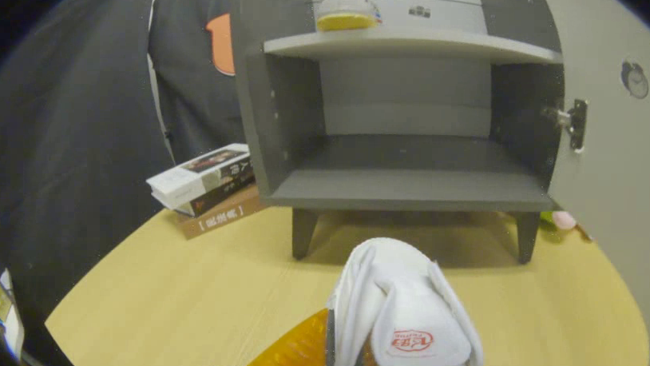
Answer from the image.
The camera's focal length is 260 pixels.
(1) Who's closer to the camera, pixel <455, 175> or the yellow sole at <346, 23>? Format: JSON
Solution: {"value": "yellow sole at <346, 23>"}
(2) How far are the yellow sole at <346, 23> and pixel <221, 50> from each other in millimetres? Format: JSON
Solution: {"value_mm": 659}
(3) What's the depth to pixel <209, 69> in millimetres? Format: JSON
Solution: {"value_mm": 712}
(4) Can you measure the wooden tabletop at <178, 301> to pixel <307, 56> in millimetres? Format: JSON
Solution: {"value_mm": 453}
